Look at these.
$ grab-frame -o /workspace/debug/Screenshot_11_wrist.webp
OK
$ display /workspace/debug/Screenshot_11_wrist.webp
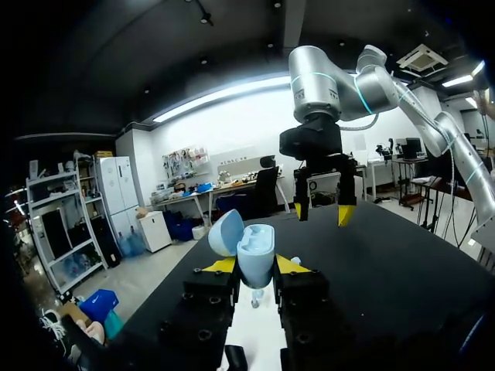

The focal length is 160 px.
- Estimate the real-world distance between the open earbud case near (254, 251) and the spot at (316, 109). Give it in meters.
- The open earbud case near (254, 251) and the spot at (316, 109) are 0.25m apart.
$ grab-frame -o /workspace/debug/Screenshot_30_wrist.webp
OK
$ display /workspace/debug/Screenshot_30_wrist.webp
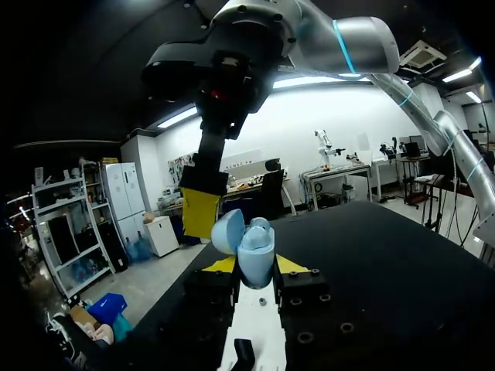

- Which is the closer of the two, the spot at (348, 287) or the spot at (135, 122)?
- The spot at (348, 287) and the spot at (135, 122) differ in depth, and the closer of them is the spot at (348, 287).
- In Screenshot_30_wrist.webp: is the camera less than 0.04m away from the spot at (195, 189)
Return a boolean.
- False
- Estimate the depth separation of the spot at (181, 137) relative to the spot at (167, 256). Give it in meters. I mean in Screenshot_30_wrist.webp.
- The difference in camera distance, the spot at (181, 137) minus the spot at (167, 256), is 0.93m.
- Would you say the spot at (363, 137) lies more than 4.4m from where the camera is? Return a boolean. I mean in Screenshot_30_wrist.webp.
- False
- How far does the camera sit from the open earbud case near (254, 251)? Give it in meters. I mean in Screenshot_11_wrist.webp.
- The distance between the lens and the open earbud case near (254, 251) is 0.10m.
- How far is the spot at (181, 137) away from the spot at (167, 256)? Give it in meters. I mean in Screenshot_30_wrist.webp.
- The actual distance between the spot at (181, 137) and the spot at (167, 256) is close to 2.51m.
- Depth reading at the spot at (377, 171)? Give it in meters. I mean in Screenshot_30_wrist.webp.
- The spot at (377, 171) sits 2.32m from the camera.
